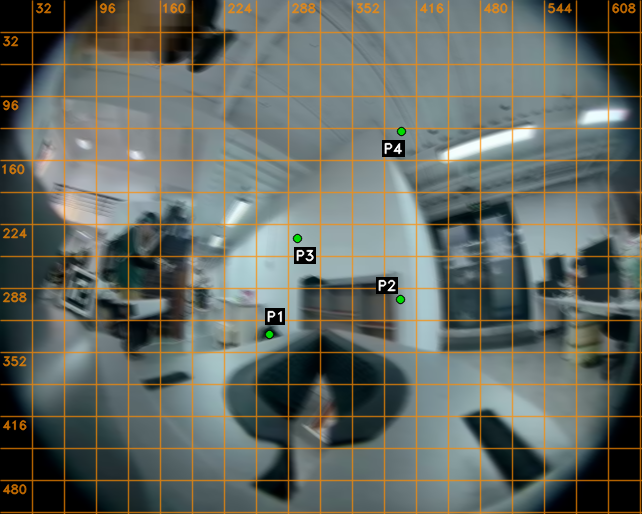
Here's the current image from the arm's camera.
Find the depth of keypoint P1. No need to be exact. Keypoint P1 sits about 1.6 meters away.
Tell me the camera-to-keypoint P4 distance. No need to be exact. That's 1.3 meters.
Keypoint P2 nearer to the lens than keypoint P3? yes
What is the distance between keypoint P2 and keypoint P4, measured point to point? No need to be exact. Approximately 1.8 meters.
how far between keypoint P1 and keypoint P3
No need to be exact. Roughly 1.2 meters.
